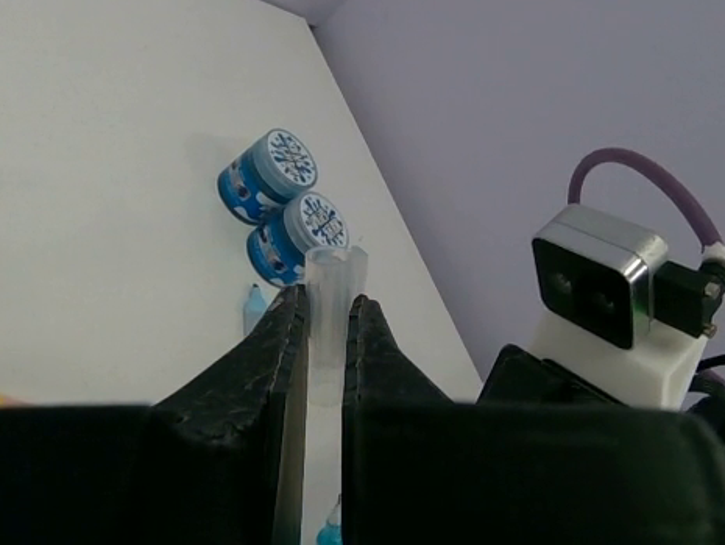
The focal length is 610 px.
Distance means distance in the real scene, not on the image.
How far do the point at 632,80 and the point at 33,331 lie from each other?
66.2 cm

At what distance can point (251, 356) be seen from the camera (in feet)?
0.337

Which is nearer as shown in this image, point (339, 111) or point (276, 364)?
point (276, 364)

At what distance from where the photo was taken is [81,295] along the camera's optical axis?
40.8cm

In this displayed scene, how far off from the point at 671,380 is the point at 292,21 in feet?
2.530

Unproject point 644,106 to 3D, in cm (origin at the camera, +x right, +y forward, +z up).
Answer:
(32.5, 69.5, 19.0)

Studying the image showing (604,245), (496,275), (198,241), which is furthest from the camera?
(496,275)

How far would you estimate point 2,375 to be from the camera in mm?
346

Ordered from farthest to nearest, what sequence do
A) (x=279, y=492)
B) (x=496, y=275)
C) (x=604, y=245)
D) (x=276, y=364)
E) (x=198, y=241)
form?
(x=496, y=275), (x=198, y=241), (x=604, y=245), (x=276, y=364), (x=279, y=492)

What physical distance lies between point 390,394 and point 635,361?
0.161 meters

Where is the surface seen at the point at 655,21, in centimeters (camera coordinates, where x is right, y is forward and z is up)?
(33.3, 67.9, 28.5)

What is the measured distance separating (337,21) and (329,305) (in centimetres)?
85.6

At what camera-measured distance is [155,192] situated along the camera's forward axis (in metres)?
0.501

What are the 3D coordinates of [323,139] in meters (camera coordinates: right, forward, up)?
(-0.049, 0.760, 0.166)

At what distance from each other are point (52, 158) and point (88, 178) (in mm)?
28

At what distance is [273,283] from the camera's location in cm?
55.7

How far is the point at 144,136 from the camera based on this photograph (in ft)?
1.706

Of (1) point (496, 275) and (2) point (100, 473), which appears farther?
(1) point (496, 275)

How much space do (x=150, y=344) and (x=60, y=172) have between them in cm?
14.1

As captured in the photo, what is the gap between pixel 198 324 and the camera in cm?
47.4

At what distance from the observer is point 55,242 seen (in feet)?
1.344

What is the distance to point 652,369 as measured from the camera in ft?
0.703

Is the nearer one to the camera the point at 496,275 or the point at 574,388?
the point at 574,388
